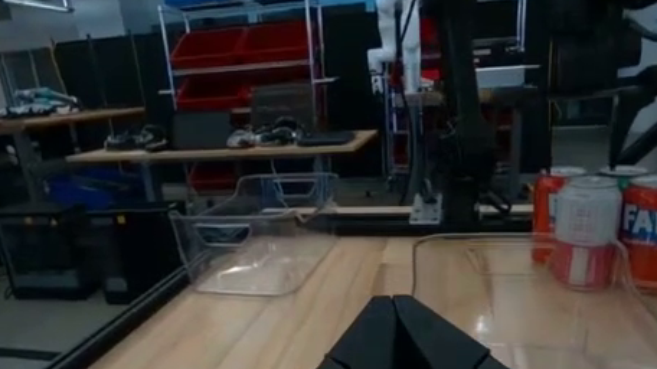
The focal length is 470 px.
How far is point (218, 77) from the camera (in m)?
3.584
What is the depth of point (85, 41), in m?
3.963
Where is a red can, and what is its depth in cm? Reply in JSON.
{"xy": [656, 195], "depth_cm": 47.9}
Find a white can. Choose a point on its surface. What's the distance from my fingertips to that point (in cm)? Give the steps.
Where the fingertips would meet: pixel (388, 318), depth ≈ 11.0 cm
White can: pixel (590, 201), depth ≈ 51.1 cm
Ahead = object depth - fingertip depth = 51.1 - 11.0 = 40.1 cm
Right of the fingertips ≈ 26.0 cm
Down from the fingertips ≈ -5.9 cm
Straight-line distance = √(ahead² + right² + down²) = √(40.1² + 26.0² + (-5.9)²) = 48.2 cm
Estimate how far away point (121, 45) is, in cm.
389.7
